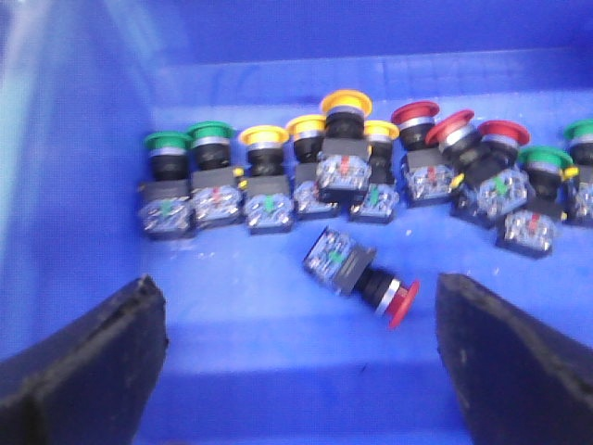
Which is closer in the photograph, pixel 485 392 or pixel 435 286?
pixel 485 392

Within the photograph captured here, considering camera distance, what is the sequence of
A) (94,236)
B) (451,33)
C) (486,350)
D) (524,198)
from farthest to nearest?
(451,33), (524,198), (94,236), (486,350)

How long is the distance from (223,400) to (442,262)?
0.188 metres

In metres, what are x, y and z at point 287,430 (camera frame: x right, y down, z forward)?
(-0.007, 0.155, 0.311)

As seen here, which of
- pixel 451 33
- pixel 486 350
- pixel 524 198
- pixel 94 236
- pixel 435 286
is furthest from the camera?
pixel 451 33

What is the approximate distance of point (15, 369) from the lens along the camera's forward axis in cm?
6.5

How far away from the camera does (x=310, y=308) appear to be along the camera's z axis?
1.096 ft

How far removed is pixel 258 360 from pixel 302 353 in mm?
32

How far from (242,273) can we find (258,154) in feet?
0.296

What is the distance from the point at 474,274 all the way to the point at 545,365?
0.290 meters

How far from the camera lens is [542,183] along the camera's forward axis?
33.2cm

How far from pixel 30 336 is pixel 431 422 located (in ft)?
0.827

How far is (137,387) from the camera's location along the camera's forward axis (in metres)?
0.091

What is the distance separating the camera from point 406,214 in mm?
359

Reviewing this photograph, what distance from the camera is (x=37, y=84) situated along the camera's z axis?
0.218 meters

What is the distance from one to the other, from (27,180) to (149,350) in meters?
0.149

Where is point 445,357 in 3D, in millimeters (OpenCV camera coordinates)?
(34, 35, 104)

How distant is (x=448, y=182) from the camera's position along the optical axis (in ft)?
1.112

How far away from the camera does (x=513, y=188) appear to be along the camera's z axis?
1.005 feet

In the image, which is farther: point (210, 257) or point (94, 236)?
point (210, 257)

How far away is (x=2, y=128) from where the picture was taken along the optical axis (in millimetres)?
203

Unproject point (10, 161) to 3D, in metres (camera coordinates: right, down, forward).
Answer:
(-0.125, -0.017, 0.199)

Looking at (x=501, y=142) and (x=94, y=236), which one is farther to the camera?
(x=501, y=142)
